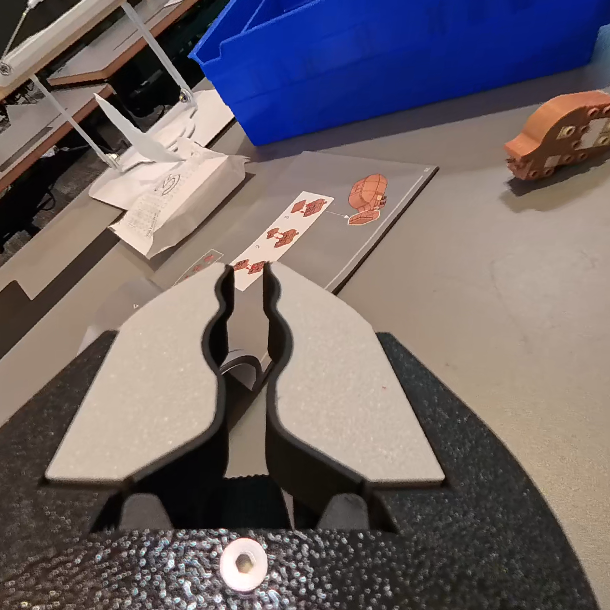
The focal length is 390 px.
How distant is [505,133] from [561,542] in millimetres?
279

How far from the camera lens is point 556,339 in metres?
0.191

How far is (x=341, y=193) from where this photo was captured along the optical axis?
11.82 inches

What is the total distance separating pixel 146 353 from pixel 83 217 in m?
0.465

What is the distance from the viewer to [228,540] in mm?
51

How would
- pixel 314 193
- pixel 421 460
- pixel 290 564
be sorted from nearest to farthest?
pixel 290 564 < pixel 421 460 < pixel 314 193

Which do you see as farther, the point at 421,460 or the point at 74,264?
the point at 74,264

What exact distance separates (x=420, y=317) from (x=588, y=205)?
103mm

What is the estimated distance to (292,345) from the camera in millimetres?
91

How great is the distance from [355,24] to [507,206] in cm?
16.5

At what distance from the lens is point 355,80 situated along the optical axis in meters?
0.317

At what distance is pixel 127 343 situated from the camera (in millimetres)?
85

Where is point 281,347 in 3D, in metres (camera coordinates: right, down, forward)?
(-0.007, 0.011, 0.098)

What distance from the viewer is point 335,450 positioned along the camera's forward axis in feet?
0.226

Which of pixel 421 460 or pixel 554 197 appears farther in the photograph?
pixel 554 197

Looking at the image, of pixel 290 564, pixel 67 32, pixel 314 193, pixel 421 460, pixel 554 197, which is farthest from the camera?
pixel 67 32

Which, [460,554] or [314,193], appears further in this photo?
[314,193]

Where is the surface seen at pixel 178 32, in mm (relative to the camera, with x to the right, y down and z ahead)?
(-556, -1176, 1590)

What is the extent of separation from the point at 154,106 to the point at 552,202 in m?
2.268

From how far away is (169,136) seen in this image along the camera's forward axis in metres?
0.473

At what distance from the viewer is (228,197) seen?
0.359m

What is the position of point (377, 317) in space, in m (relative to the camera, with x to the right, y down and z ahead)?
(0.038, 0.007, 0.228)

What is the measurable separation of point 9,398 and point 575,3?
487 millimetres
